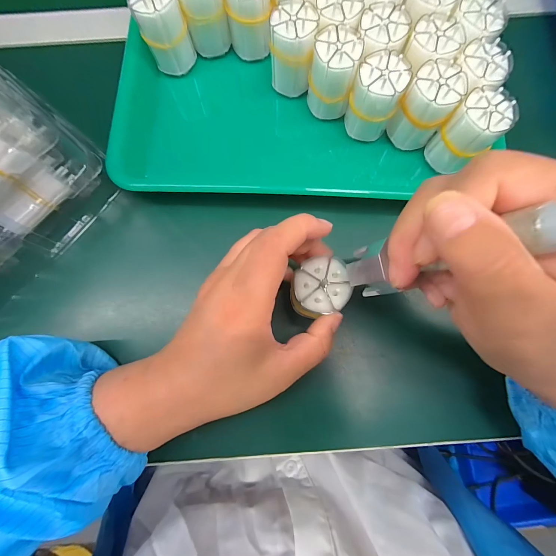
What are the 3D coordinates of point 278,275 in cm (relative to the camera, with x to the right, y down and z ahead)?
(0.0, -0.1, 15.1)

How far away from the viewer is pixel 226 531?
0.193m

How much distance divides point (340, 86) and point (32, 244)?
0.952ft

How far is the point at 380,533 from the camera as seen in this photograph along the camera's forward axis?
16.7cm

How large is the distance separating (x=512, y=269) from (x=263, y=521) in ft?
0.738

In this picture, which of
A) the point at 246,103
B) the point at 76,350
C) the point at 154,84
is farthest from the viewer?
the point at 246,103

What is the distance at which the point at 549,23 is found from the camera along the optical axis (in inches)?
11.50

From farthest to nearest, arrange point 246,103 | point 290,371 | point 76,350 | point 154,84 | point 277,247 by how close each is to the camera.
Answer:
point 246,103 > point 154,84 > point 76,350 > point 290,371 > point 277,247

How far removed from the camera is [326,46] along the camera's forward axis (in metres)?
0.215

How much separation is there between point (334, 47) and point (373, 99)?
0.160 ft

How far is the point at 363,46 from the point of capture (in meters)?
0.216

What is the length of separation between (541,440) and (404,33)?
0.302 metres

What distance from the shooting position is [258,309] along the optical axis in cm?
14.6

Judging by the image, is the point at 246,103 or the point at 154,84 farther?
the point at 246,103

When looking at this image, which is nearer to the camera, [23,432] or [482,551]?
[23,432]

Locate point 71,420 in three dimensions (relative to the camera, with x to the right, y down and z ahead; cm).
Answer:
(-11.7, 8.1, 16.1)

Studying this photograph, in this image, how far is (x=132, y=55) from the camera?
0.256 m

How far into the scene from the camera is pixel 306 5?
8.71 inches

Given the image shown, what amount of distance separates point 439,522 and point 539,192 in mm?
228

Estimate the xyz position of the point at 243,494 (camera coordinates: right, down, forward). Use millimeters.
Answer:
(-31, 193, 253)

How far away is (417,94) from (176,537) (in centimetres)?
35.2

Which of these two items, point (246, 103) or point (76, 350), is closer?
point (76, 350)

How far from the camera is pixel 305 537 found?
18.7 centimetres
